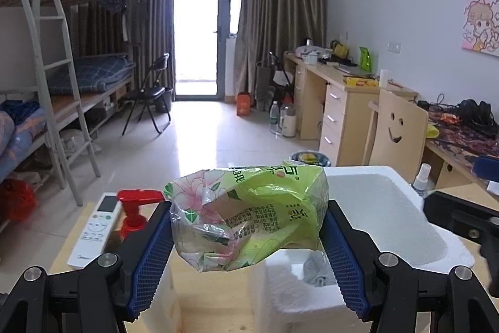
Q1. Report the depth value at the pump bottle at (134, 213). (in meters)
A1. 0.184

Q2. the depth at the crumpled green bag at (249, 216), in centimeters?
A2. 10.4

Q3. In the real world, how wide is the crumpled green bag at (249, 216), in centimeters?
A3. 3.9

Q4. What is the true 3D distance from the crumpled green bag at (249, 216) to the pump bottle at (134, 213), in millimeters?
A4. 119

